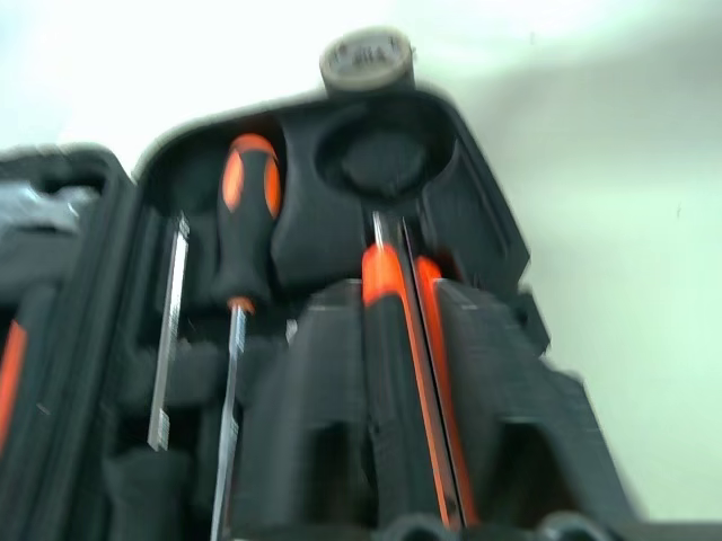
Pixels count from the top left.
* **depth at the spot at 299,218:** 16.1cm
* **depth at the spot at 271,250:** 16.1cm
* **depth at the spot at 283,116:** 19.3cm
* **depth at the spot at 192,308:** 15.5cm
